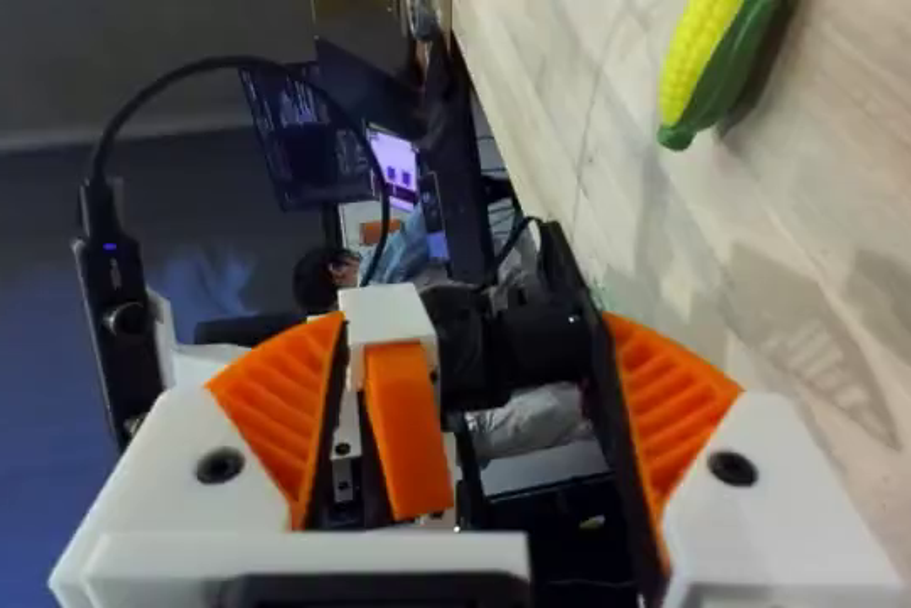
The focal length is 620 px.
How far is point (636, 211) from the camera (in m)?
0.368
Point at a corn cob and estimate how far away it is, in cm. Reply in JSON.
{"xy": [724, 61], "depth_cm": 23.2}
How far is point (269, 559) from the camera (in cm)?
10.8
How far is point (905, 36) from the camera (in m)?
0.179
